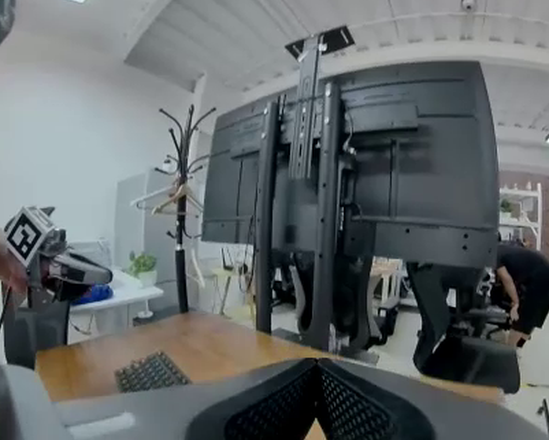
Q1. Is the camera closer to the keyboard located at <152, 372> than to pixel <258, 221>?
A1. yes

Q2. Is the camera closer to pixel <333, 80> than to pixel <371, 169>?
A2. no

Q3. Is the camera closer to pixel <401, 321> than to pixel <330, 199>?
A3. no

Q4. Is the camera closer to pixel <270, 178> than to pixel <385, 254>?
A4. no

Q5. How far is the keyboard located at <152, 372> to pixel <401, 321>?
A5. From the keyboard located at <152, 372> to pixel <401, 321> it is 268.9 centimetres.

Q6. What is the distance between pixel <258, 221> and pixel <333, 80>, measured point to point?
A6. The direct distance between pixel <258, 221> and pixel <333, 80> works out to 58.9 centimetres.

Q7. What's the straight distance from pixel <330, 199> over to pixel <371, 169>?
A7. Taking depth into account, pixel <330, 199> and pixel <371, 169> are 18.1 centimetres apart.

